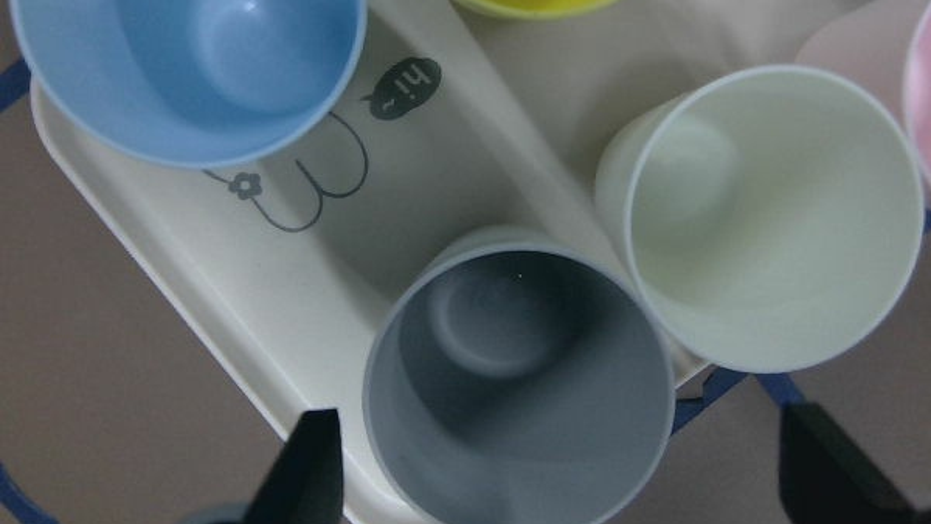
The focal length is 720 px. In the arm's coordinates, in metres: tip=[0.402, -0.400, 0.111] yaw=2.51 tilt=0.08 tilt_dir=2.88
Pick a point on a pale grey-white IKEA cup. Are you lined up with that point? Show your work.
Pale grey-white IKEA cup: pixel (761, 200)
Where the gripper would land: (514, 296)
Offset right in the image: about 0.086 m
Offset up in the image: about 0.037 m
Image right, in the arm's axes = (cos(yaw), sin(yaw)) = (cos(2.51), sin(2.51)) = (-0.807, 0.590)
Image up, in the arm's axes = (-sin(yaw), cos(yaw)) = (-0.590, -0.807)
Move = offset right * image right + offset up * image up = 0.086 * (-0.807, 0.590) + 0.037 * (-0.590, -0.807) = (-0.091, 0.021) m
Goal = tip + move = (0.402, -0.400) + (-0.091, 0.021) = (0.311, -0.379) m
Distance to move = sqrt((-0.091)^2 + 0.021^2) = 0.093 m
Lined up (within 0.02 m)? 0.093 >= 0.02, so no
